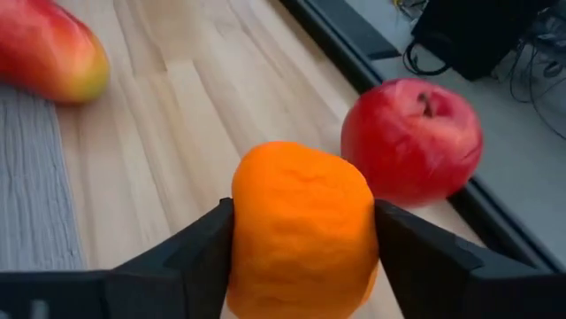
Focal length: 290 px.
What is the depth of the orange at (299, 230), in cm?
9.6
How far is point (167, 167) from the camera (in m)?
0.185
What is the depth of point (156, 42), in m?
0.259
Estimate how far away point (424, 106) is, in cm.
15.8
